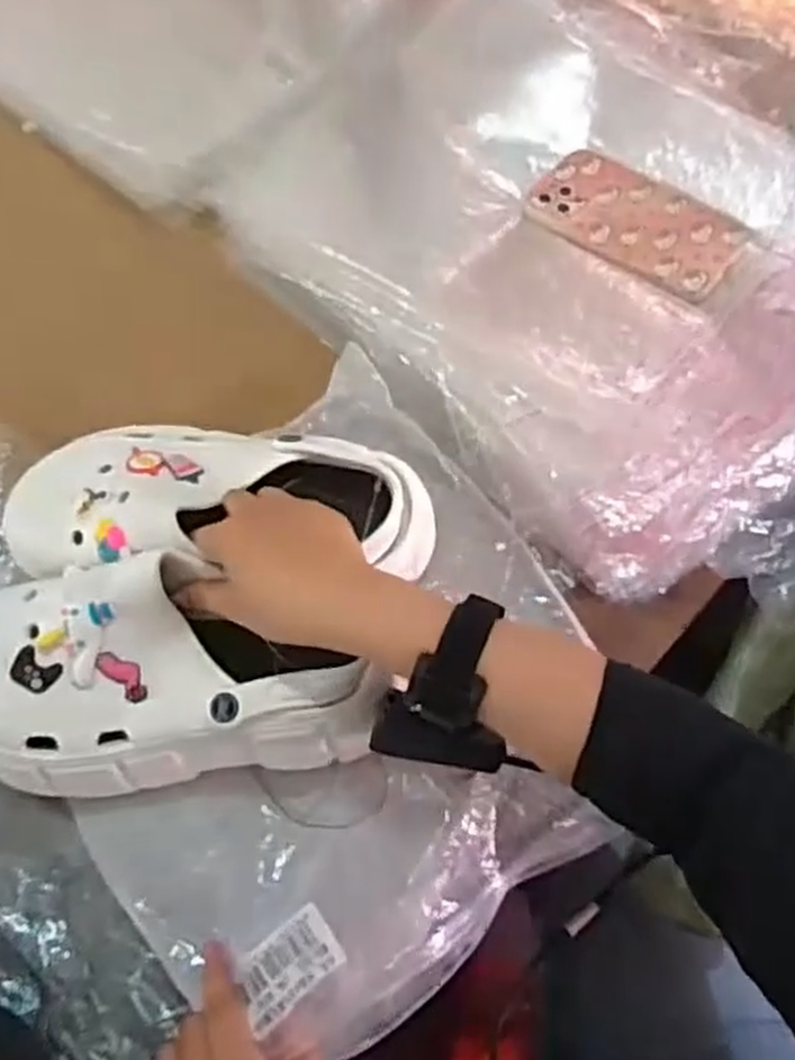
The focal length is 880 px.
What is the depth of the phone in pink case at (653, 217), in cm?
65.3
